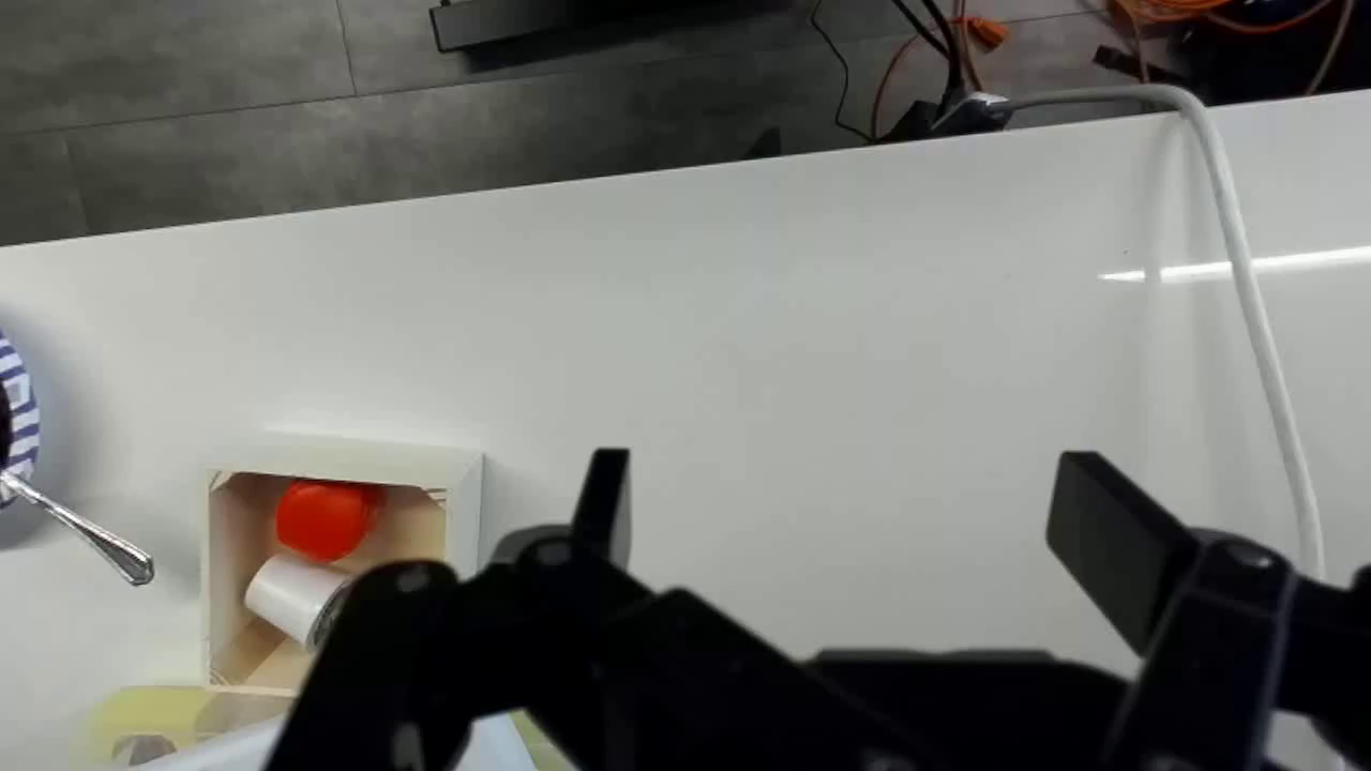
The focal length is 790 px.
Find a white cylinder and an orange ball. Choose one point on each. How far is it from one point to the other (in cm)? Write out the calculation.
White cylinder: at (291, 598), depth ~ 44.3 cm
Orange ball: at (325, 519), depth ~ 43.0 cm
Difference across the image ~ 5.2 cm
Depth difference = 44.3 - 43.0 = 1.3 cm
Straight-line distance = sqrt(difference across the image**2 + depth difference**2) = sqrt(5.2**2 + 1.3**2) = 5.4 cm
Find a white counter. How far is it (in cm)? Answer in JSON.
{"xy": [803, 322], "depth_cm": 46.1}
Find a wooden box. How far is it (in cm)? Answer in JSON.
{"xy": [465, 515], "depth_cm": 43.6}
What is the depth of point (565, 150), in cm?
126.0
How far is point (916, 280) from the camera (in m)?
0.456
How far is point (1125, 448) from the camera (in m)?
0.480
